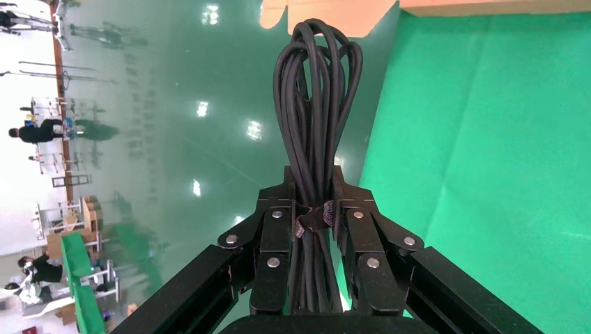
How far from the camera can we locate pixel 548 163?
0.299m

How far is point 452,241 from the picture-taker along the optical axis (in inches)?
14.79

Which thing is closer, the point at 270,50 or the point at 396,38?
the point at 396,38

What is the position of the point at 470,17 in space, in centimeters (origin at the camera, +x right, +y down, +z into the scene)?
(18.9, -16.8, 32.7)

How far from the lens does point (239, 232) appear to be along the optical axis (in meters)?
0.114

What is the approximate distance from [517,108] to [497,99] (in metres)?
0.022

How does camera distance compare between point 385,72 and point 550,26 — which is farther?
point 385,72

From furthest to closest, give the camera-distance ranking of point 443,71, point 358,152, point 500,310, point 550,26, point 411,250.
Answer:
point 358,152 → point 443,71 → point 550,26 → point 411,250 → point 500,310

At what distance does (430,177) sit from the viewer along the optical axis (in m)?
0.384

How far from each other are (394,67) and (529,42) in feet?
0.466

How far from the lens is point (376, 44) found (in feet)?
1.326

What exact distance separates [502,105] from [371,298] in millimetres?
326

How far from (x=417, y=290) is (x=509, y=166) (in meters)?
0.294

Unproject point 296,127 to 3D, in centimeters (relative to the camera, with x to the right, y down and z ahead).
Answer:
(0.0, -2.1, 14.7)

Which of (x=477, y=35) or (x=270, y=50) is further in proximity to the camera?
(x=270, y=50)

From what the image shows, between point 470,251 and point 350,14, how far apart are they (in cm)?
32.3

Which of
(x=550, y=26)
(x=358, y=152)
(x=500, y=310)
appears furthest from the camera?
(x=358, y=152)

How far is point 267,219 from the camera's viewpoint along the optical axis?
0.120 metres

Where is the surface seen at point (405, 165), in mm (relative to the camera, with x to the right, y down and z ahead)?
(146, -7, 404)

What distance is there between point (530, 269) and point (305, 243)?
31.1 cm

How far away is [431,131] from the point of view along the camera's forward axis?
374mm

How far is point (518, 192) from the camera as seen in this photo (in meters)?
0.320

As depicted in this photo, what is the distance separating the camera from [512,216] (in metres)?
0.327
